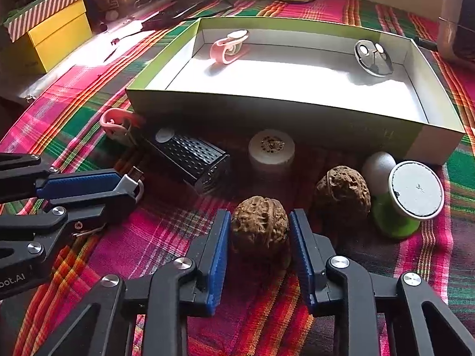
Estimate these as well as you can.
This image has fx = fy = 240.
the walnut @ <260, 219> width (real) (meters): 0.026
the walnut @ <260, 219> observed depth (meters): 0.107
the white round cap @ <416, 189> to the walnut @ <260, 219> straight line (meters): 0.079
